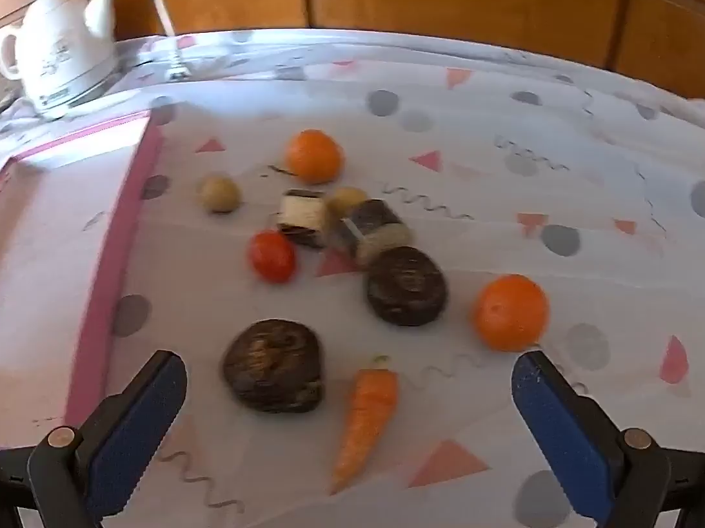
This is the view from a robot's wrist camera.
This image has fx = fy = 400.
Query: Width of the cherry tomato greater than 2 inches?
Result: no
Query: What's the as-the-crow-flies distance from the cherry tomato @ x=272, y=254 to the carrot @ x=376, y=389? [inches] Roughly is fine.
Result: about 4 inches
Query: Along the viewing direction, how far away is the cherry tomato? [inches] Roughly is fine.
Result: about 8 inches
